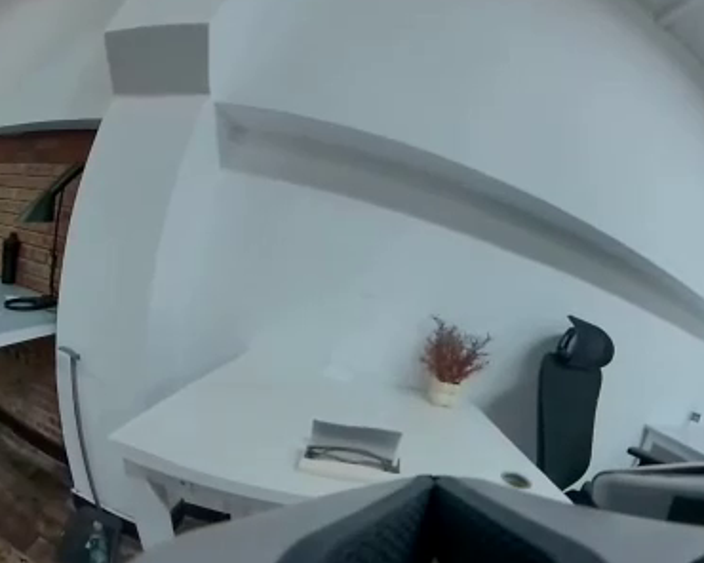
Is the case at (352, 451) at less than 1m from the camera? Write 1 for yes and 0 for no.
1
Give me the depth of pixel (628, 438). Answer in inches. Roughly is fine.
34in.
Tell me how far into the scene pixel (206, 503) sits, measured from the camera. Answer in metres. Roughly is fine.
0.35m.
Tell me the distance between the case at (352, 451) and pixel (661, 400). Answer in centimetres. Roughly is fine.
173cm.
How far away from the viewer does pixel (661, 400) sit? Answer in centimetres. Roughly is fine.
87cm.
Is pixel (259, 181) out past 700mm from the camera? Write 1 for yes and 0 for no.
1
